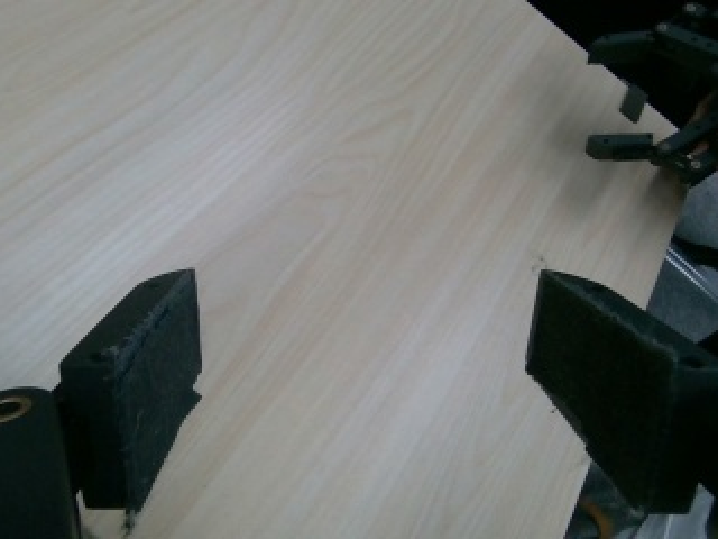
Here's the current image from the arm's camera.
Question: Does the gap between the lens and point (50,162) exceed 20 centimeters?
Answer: yes

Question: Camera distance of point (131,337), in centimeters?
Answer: around 6.9 centimeters

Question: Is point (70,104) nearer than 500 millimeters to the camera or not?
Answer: yes

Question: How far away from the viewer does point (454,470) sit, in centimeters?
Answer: around 28.9 centimeters

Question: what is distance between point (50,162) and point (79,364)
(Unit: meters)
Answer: around 0.251 meters

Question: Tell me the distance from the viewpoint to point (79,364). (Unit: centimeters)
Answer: around 6.3 centimeters

